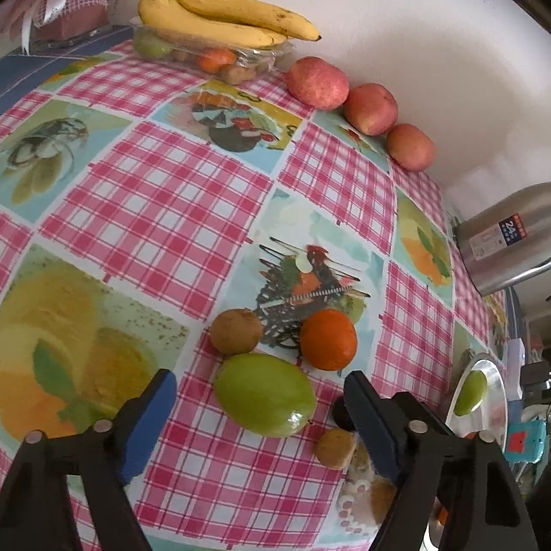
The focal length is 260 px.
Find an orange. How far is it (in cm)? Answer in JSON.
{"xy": [329, 339], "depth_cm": 13.7}
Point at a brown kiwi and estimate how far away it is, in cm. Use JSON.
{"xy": [235, 330], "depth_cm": 12.6}
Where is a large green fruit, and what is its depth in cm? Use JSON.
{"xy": [265, 394], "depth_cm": 11.0}
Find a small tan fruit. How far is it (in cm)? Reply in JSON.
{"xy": [336, 447], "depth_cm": 13.0}
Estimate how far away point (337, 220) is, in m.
0.20
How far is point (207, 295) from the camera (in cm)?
14.7
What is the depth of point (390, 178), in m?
0.26
